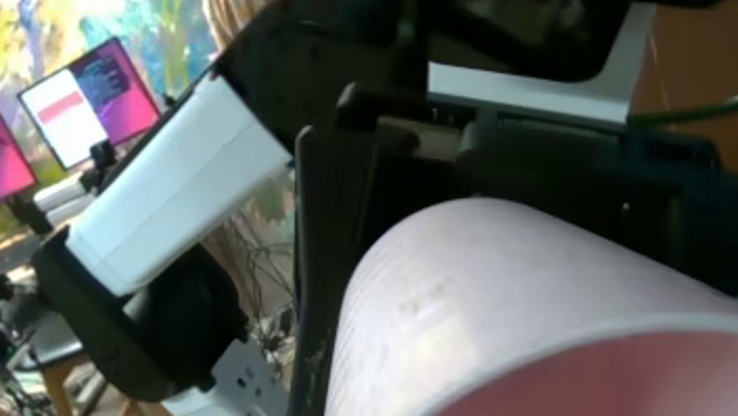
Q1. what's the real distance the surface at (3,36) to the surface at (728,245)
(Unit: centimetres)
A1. 284.2 centimetres.

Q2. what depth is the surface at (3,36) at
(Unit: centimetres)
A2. 250.9 centimetres.

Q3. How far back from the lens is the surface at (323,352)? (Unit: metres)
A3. 0.201 metres.

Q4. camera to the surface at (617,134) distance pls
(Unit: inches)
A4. 7.3 inches.

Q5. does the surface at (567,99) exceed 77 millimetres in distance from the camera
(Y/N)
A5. Y.

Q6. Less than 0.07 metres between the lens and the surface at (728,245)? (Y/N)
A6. N.

